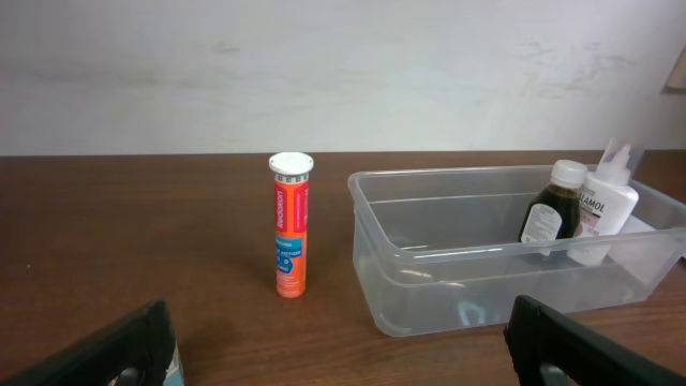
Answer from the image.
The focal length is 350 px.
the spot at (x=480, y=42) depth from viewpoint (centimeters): 60.7
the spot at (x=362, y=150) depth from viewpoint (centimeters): 66.0
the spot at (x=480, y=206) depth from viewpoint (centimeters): 39.3
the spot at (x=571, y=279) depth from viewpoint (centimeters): 30.4
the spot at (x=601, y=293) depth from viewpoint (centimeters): 32.9
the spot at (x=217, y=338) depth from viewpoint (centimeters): 28.6
